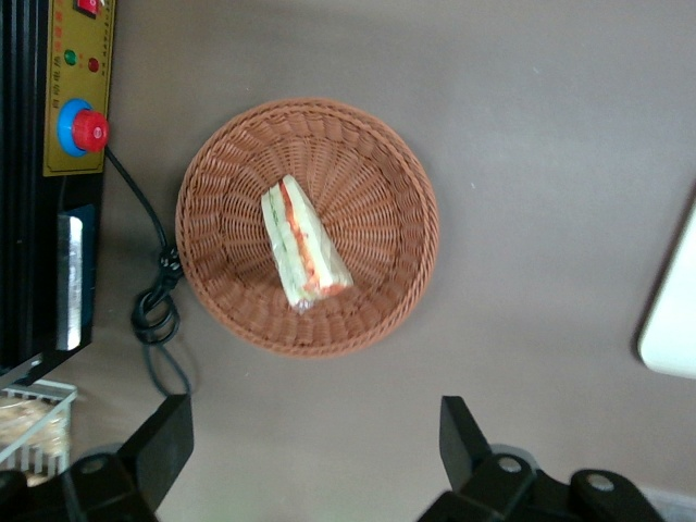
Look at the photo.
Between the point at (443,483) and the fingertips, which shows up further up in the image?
The fingertips
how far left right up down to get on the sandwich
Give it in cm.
Left: 3.3 cm, up: 2.7 cm
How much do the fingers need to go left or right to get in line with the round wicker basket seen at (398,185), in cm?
Right: 6.8 cm
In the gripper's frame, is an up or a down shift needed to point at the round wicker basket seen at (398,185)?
Up
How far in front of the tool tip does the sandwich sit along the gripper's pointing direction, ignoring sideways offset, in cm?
27.5 cm
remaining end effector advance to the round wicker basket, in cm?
33.5 cm
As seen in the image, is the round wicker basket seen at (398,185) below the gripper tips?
No
